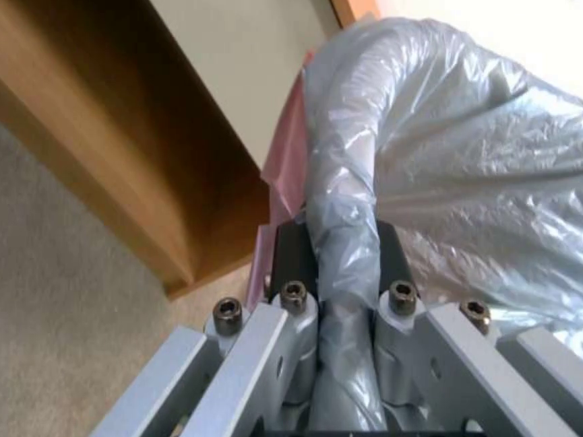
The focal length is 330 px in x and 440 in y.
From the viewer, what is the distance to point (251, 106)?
0.351 meters

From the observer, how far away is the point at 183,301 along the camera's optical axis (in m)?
0.604

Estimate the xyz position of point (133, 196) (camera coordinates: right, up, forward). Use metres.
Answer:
(-0.229, 0.025, 0.491)

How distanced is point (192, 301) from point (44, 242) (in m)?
0.248

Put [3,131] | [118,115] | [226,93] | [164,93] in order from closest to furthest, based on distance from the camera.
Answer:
[226,93], [3,131], [118,115], [164,93]

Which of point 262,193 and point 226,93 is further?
point 262,193

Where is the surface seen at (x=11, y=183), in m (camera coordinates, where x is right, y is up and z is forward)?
(-0.345, 0.033, 0.417)

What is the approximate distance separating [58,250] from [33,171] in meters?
0.084

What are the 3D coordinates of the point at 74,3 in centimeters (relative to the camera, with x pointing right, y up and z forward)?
(-31.2, 23.3, 48.0)

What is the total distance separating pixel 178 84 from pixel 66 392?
1.392ft

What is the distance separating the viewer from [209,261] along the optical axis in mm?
529

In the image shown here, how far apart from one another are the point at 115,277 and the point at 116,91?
21.1cm

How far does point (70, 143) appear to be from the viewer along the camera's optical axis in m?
0.426

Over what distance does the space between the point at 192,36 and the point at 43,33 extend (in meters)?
0.256

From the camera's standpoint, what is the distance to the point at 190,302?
0.619 metres

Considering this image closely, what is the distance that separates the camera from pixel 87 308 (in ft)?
1.516

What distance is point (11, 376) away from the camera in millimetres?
374

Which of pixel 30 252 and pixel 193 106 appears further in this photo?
pixel 193 106

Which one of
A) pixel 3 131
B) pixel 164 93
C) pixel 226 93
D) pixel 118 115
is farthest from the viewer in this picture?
pixel 164 93

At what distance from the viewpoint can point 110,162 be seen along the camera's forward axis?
0.470 meters

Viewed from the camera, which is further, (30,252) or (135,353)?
(135,353)

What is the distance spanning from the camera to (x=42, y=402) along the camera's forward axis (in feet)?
1.281

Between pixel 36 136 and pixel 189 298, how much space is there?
0.984 ft
